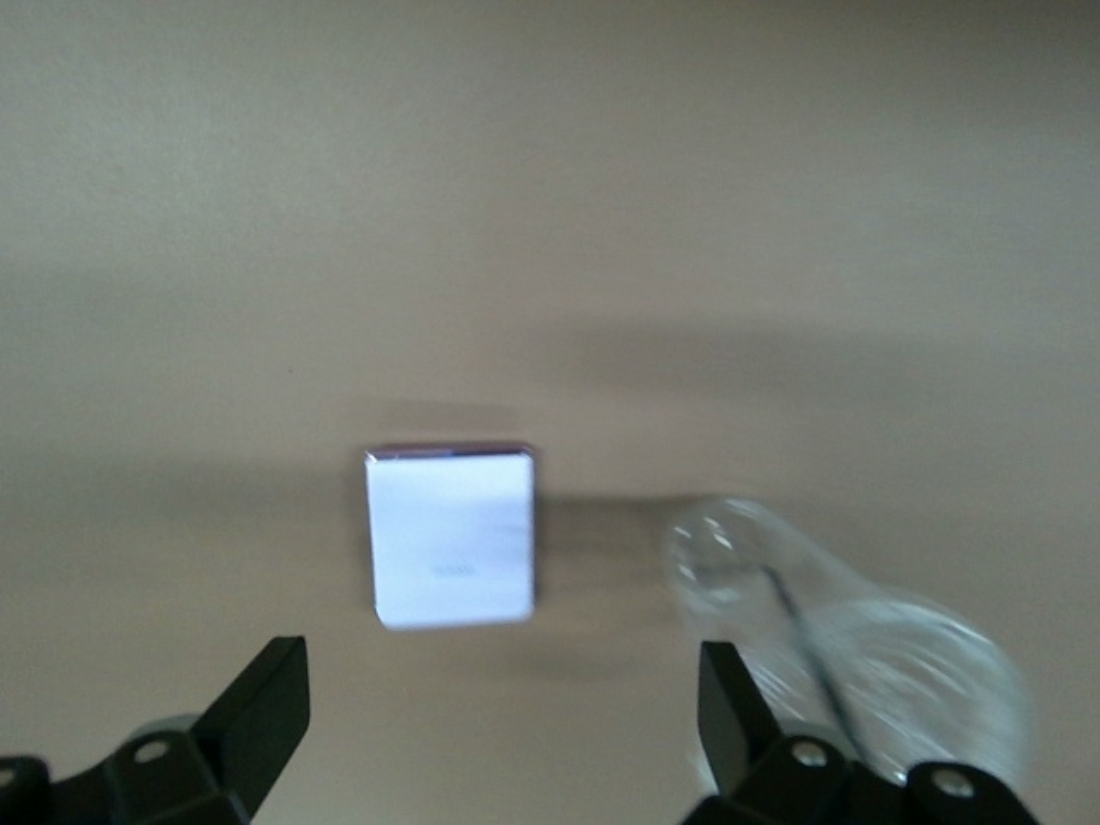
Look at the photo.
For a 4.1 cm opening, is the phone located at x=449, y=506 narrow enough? no
